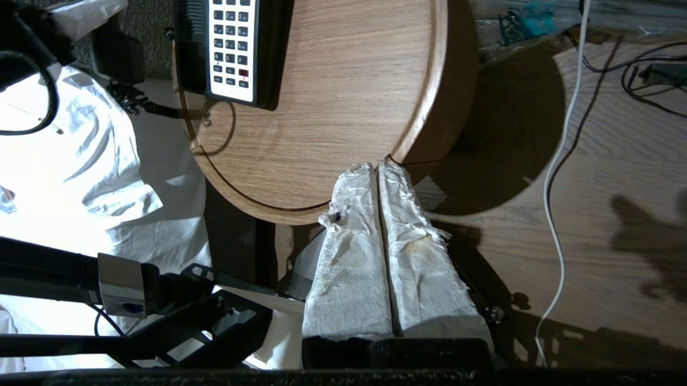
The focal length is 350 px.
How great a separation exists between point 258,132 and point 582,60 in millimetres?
702

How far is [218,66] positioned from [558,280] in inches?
33.64

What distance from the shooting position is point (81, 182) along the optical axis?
67.5 centimetres

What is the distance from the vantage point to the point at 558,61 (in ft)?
2.446

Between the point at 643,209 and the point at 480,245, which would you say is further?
the point at 480,245

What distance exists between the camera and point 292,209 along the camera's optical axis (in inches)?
17.13

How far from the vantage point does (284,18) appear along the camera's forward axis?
0.387 metres

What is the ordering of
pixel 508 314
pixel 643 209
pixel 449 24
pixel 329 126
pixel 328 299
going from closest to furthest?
1. pixel 328 299
2. pixel 449 24
3. pixel 329 126
4. pixel 643 209
5. pixel 508 314

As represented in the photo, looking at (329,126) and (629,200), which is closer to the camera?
(329,126)

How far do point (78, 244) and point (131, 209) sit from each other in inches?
5.11

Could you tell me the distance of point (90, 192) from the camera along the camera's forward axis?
687mm

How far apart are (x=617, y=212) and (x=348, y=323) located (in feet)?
2.896

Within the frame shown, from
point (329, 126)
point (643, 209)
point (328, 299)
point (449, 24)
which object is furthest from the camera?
point (643, 209)

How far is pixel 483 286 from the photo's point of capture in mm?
921

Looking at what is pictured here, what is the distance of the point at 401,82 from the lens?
333mm

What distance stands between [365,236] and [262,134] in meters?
0.374

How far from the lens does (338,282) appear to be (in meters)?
0.079

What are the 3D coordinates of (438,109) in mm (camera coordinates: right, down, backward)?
(87, -79, -323)

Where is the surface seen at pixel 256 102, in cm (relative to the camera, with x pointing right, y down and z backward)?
(-10.2, -10.6, -39.7)

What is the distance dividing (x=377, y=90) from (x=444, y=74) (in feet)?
0.231

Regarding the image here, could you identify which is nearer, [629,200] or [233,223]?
[629,200]

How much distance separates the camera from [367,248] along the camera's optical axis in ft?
0.287

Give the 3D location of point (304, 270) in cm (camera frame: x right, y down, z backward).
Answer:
(-10.2, 18.8, -86.3)
